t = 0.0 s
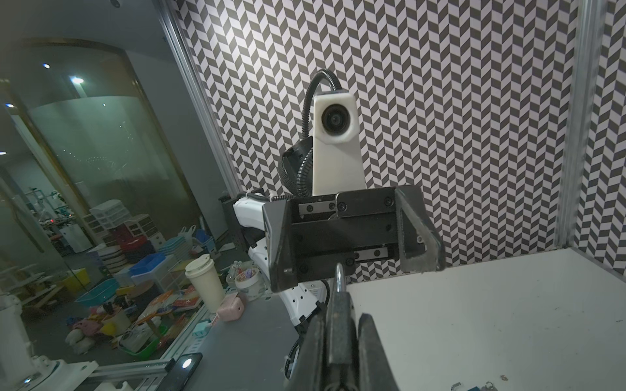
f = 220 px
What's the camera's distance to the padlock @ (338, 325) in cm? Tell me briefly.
Maybe 8.0 cm.
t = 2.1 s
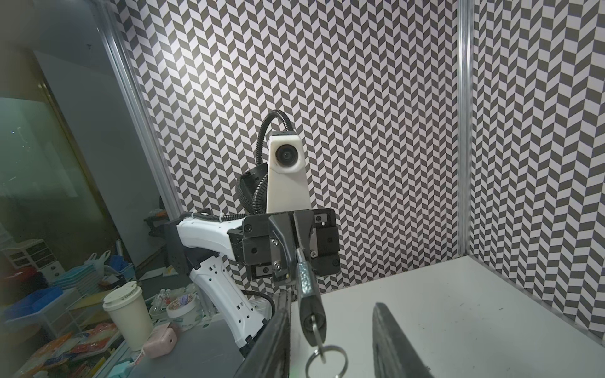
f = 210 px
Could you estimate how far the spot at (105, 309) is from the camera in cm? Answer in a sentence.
Its depth is about 61.1 cm.
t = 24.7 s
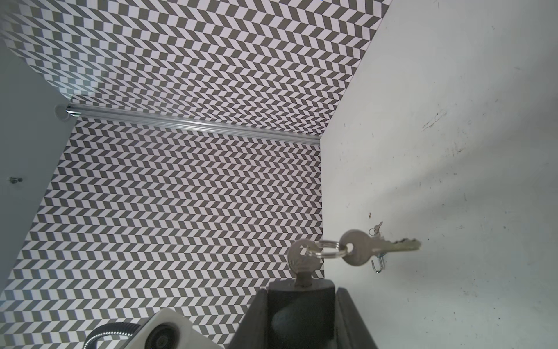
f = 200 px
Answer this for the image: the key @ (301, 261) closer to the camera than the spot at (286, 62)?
Yes
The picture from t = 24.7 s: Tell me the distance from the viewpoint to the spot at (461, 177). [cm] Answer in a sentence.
The spot at (461, 177) sits about 22.5 cm away.
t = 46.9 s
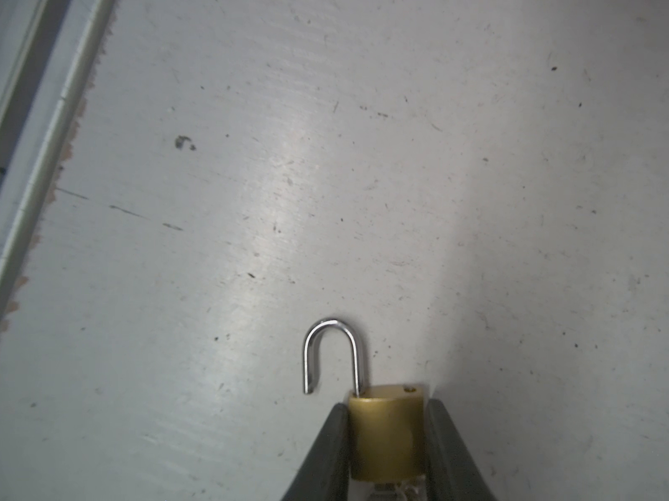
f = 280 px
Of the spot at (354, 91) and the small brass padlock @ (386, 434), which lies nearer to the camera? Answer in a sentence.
That's the small brass padlock @ (386, 434).
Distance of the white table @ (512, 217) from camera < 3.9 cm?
No
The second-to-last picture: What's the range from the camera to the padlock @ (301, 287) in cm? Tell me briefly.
Maybe 8.6 cm.
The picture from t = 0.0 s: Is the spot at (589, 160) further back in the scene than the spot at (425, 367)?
Yes
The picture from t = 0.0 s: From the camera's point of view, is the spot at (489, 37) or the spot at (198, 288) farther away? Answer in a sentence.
The farther one is the spot at (198, 288).
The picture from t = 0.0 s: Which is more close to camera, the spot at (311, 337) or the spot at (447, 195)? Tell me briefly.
Closer: the spot at (311, 337)
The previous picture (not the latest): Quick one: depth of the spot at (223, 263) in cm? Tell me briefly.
Maybe 67.5 cm.
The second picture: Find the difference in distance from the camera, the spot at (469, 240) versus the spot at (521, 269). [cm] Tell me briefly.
20.2 cm, approximately.
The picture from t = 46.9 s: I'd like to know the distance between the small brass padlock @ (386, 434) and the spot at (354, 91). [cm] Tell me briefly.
About 11.0 cm.
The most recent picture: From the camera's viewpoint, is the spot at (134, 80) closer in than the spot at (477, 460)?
No
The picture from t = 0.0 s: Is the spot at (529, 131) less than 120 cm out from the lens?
Yes
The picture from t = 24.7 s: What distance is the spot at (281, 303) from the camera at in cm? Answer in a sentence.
It's 8.1 cm away.
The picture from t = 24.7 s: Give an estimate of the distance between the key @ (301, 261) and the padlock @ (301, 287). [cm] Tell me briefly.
Just about 1.1 cm.
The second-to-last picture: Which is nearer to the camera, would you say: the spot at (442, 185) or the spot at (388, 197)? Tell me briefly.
The spot at (442, 185), it seems.
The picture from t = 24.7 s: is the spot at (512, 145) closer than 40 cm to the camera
Yes
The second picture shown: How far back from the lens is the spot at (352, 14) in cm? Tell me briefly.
62.4 cm or so.
